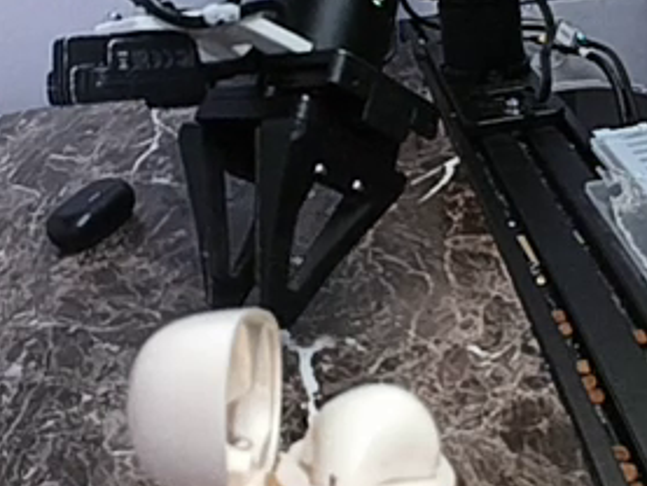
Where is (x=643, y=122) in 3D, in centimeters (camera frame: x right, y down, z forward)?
(20.7, -7.5, 48.6)

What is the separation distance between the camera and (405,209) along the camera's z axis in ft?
1.47

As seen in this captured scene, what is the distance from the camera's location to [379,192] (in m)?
0.33

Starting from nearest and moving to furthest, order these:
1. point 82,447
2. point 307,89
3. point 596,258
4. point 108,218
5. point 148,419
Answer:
point 148,419, point 307,89, point 82,447, point 596,258, point 108,218

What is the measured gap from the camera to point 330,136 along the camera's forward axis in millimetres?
300

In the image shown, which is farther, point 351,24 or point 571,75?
point 571,75

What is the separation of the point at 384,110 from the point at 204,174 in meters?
0.08

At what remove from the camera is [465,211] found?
0.44 meters

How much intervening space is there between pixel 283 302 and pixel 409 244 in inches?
4.80

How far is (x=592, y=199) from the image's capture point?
0.42 meters

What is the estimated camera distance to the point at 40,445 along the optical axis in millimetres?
323

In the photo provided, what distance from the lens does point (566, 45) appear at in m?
0.59

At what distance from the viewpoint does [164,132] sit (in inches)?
24.52

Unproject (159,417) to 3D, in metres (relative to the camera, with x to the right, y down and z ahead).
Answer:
(-0.020, 0.022, 0.096)

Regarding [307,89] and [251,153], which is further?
[251,153]

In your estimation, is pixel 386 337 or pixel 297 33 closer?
pixel 297 33

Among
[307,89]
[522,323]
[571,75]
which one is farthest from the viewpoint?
[571,75]

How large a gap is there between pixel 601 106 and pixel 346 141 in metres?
0.29

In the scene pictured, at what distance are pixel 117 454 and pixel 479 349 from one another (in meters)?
0.16

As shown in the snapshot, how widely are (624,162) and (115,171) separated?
0.35 metres

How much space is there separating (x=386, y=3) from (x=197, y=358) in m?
0.25

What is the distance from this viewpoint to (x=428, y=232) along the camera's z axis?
426mm

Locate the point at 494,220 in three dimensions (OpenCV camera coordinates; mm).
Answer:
(92, -11, 428)
